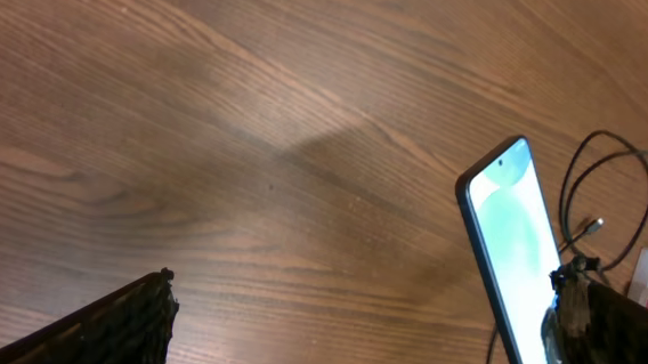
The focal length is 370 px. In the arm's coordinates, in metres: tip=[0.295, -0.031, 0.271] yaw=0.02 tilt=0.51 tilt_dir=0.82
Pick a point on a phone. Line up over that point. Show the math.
Phone: pixel (516, 242)
Spot straight below the gripper: (246, 171)
Offset right in the image ≈ 0.121 m
Offset up in the image ≈ -0.018 m
Image right, in the arm's axes = (cos(yaw), sin(yaw)) = (cos(0.02), sin(0.02)) = (1.000, 0.020)
Image up, in the arm's axes = (-sin(yaw), cos(yaw)) = (-0.020, 1.000)
Move = offset right · image right + offset up · image up = 0.121 · (1.000, 0.020) + (-0.018) · (-0.020, 1.000) = (0.121, -0.016) m
Goal = tip + move = (0.295, -0.031) + (0.121, -0.016) = (0.416, -0.047) m
Distance to move = √(0.121² + (-0.016)²) = 0.122 m
Lined up to begin with (within 0.02 m)? 0.122 ≥ 0.02, so no
